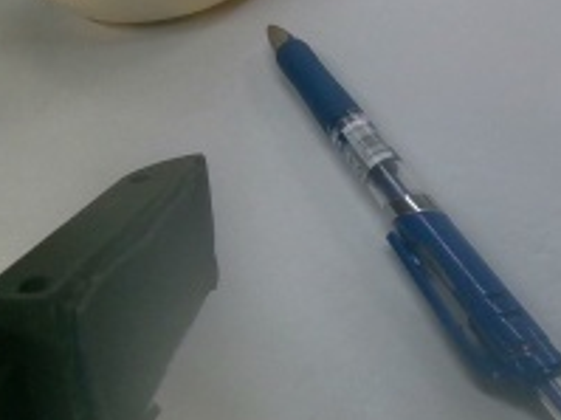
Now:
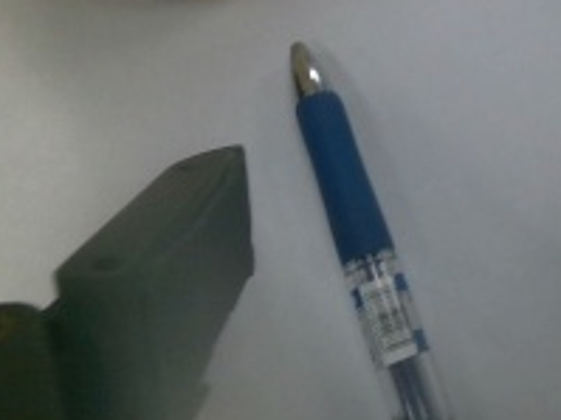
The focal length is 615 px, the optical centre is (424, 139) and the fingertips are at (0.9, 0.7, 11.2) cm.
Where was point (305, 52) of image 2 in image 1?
[280, 29]
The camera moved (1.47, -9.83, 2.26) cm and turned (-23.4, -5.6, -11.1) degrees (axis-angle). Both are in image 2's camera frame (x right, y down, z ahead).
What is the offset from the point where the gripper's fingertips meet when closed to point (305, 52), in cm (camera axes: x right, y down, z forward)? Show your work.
Same point in image 1: (280, 29)
Lens distortion: small
With the camera's turn undone = (280, 29) rotated by (23.4, 5.6, 11.1) degrees = (377, -289)
Shift in y = -289 - 52 = -341 px
Pixels from centre = -289 - 139 = -428 px
Depth = (focal length * move down - pixels from centre * move ahead) / shift = (615 * (-9.83) - (-428) * 2.26) / (-341) = (-6045.45 - (-967.28)) / (-341) = -5078.17 / (-341) = 14.9 cm
Right of the camera = (x - centre x) * depth / focal length = (305 - 424) * 14.9 / 615 = -2.9 cm
Down from the camera = (y - centre y) * depth / focal length = (52 - 139) * 14.9 / 615 = -2.1 cm
From the fingertips = (right, down, depth) - fingertips = (-2.9, -2.1, 14.9) - (0.9, 0.7, 11.2) = (-3.8, -2.8, 3.7) cm
Between the fingers? no
